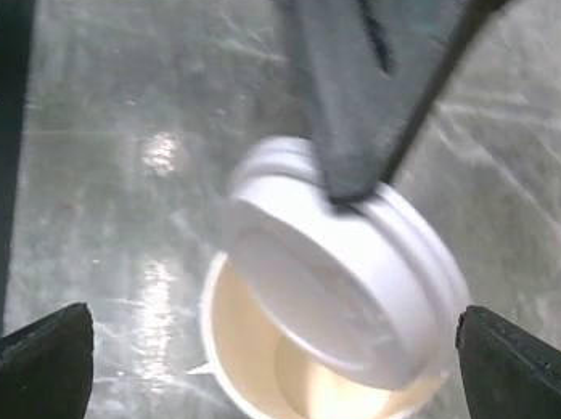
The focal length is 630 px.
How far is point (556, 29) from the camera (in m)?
0.378
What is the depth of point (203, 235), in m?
0.347
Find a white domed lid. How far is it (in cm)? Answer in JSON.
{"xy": [362, 286], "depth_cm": 15.8}
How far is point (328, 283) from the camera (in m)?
0.171
